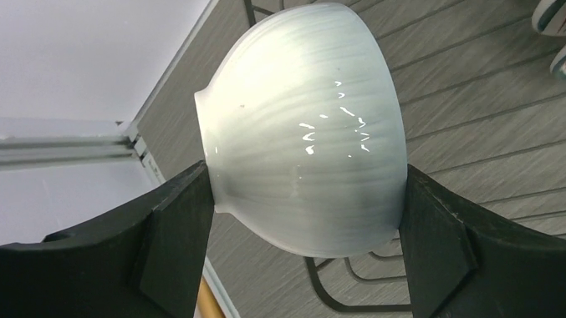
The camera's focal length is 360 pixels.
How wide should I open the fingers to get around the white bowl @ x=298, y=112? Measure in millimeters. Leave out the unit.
70
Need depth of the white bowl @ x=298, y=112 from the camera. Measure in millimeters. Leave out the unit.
117
